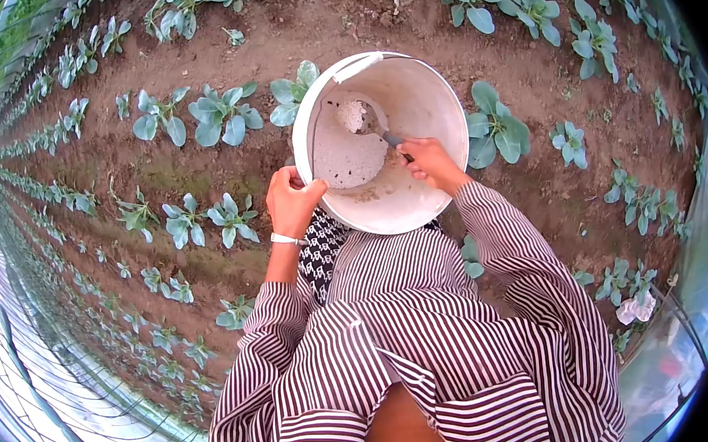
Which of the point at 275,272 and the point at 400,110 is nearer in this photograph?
the point at 275,272

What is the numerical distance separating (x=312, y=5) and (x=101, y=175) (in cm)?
187.2

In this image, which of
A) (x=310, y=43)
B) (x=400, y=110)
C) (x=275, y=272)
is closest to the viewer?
(x=275, y=272)

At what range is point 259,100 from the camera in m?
1.042

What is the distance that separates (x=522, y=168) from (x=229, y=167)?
1.467m

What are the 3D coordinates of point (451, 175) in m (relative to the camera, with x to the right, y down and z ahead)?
(0.162, -0.074, 0.412)

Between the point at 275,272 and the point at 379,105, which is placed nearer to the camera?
the point at 275,272

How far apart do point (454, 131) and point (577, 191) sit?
3.618 feet

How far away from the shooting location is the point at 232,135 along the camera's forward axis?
98.0 cm

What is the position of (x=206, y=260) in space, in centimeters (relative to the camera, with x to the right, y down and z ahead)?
(-95.9, 26.4, 153.0)

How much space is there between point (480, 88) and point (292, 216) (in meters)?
0.936

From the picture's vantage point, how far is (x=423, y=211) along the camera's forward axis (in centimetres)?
49.0

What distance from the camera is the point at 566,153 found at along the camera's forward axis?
33.17 inches

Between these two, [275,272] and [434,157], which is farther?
[434,157]

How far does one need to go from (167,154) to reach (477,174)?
168.8 centimetres

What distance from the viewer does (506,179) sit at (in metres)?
1.095

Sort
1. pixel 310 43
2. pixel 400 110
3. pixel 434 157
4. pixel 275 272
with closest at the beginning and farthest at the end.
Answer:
pixel 275 272 → pixel 434 157 → pixel 400 110 → pixel 310 43

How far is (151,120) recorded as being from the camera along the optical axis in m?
0.925

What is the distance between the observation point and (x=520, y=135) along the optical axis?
33.07 inches

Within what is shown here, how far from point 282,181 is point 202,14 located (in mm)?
1223

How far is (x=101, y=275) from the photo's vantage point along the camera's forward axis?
174.0cm

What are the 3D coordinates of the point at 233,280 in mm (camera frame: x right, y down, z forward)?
(-746, 374, 1497)

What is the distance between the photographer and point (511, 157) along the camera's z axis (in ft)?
2.867
